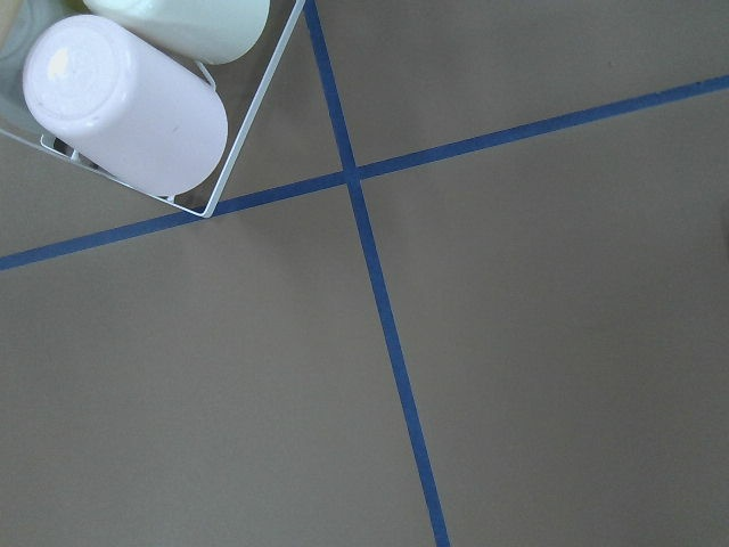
**Question:** Give me the direct distance from the spot at x=429, y=425 to the spot at x=427, y=374. In cm, please.
**Answer:** 3.8 cm

**Question:** I'd like the distance from the camera to the spot at x=427, y=374. In cm, please.
**Answer:** 39.4 cm

**Question:** Tell me the distance from the viewpoint to the spot at x=635, y=403. In cm, please.
**Answer:** 39.0 cm

**Question:** Find the depth of the spot at x=676, y=339. In cm, please.
**Answer:** 38.9 cm

